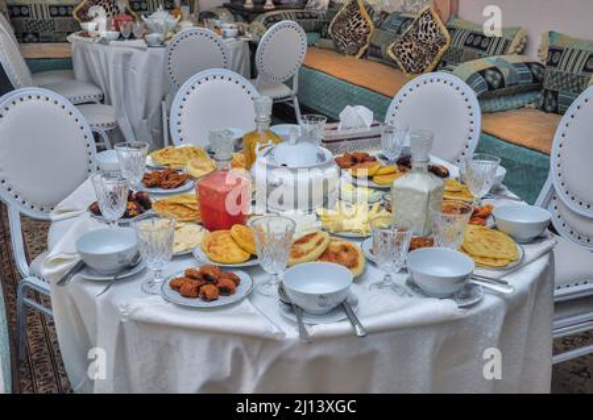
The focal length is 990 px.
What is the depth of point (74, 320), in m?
2.24
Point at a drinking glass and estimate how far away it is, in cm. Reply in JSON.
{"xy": [154, 246], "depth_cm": 207.5}
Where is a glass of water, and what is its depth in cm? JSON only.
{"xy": [273, 248], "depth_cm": 204.2}
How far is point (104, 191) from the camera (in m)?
2.31
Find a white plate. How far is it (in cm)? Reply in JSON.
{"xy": [207, 304], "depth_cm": 201.2}
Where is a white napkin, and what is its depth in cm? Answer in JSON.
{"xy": [204, 320], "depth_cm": 196.7}
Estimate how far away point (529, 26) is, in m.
5.13
